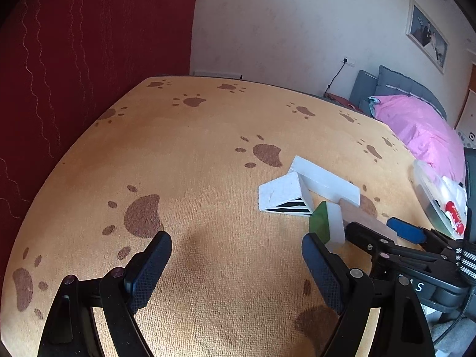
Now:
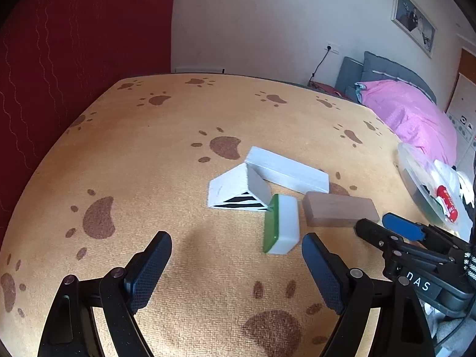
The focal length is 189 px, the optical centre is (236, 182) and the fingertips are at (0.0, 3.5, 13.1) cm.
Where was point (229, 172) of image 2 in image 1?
[279, 179]
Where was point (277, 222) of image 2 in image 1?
[327, 226]
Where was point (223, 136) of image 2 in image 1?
[264, 144]
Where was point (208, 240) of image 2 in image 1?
[262, 242]
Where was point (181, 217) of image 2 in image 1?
[235, 219]
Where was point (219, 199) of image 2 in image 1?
[272, 203]
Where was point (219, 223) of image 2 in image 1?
[271, 226]
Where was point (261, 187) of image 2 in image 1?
[307, 194]
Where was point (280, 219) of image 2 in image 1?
[329, 224]
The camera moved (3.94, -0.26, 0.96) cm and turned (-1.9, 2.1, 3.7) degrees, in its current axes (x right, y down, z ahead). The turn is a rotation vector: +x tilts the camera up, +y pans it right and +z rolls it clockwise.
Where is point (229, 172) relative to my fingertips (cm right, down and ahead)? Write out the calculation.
Match in image 1: (279, 179)
Lens distortion: small
Without the rotation = (279, 179) rotated by (1.9, -2.1, -3.7) degrees = (271, 170)
Parallax in x = 271 - 229 = 42 px
Pixels from centre = 271 - 236 = 35 px
Depth = (focal length · move right - pixels from centre · move ahead) / parallax = (189 · 3.94 - 35 · 0.96) / 42 = (744.66 - 33.6) / 42 = 711.06 / 42 = 16.9 cm
Right of the camera = (x - centre x) · depth / focal length = (229 - 236) · 16.9 / 189 = -0.6 cm
Down from the camera = (y - centre y) · depth / focal length = (172 - 182) · 16.9 / 189 = -0.9 cm
From the fingertips = (right, down, depth) - fingertips = (-0.6, -0.9, 16.9) - (0.0, 3.5, 13.1) = (-0.6, -4.4, 3.8) cm
Between the fingers? no
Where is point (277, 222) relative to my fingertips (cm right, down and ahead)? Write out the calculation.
Match in image 1: (327, 226)
Lens distortion: too large to triangulate
Estimated depth ≈ 12.5 cm
Right of the camera = (x - centre x) · depth / focal length = (277 - 236) · 12.5 / 189 = 2.7 cm
Down from the camera = (y - centre y) · depth / focal length = (222 - 182) · 12.5 / 189 = 2.6 cm
From the fingertips = (right, down, depth) - fingertips = (2.7, 2.6, 12.5) - (0.0, 3.5, 13.1) = (2.7, -0.9, -0.6) cm
Between the fingers? maybe
